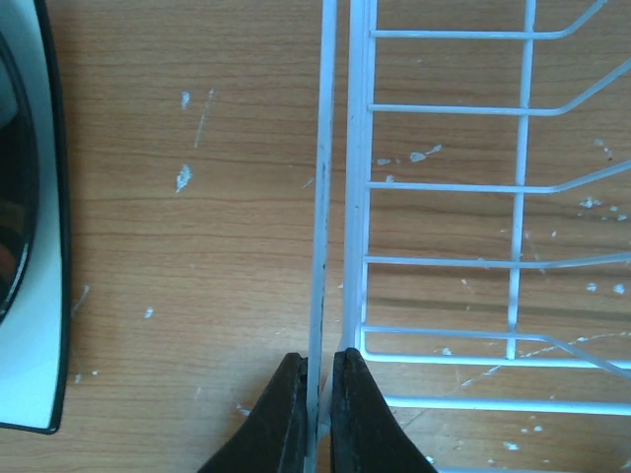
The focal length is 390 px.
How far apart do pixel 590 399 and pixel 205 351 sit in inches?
7.47

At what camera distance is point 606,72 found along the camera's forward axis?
173 millimetres

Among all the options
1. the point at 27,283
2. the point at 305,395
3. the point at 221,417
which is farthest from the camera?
the point at 221,417

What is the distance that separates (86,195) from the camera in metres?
0.195

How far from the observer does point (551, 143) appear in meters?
0.177

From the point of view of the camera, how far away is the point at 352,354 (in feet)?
0.292

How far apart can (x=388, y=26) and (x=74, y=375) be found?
238mm

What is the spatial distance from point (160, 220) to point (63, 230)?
4.3 cm

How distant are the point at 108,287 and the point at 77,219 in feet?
0.126

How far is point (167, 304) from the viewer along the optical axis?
196 mm

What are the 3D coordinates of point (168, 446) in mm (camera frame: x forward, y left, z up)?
(201, 78, -112)

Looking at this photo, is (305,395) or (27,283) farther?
(27,283)

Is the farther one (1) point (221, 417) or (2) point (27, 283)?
(1) point (221, 417)

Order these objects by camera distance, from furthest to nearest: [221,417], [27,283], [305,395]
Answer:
[221,417] → [27,283] → [305,395]

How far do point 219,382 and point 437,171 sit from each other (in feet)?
0.495

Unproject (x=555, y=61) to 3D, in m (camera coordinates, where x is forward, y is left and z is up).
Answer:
(0.175, -0.110, 0.079)

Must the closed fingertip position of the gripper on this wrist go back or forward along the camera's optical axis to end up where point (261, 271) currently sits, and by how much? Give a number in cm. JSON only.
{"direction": "forward", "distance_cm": 9.6}

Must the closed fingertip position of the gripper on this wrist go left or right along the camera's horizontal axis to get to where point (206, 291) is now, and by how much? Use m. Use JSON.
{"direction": "left", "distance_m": 0.056}

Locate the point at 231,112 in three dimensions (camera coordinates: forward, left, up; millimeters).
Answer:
(187, 41, 59)

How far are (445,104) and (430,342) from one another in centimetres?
11.4

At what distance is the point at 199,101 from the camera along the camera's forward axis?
7.40 inches

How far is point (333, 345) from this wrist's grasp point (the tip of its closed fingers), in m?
0.098

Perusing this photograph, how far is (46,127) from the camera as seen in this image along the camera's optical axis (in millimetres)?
172

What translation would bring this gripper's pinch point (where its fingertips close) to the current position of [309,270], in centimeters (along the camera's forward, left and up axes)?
(9.4, 0.5, 1.5)

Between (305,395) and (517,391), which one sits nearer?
(305,395)

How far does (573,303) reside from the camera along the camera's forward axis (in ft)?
0.594

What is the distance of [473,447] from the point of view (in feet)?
0.620
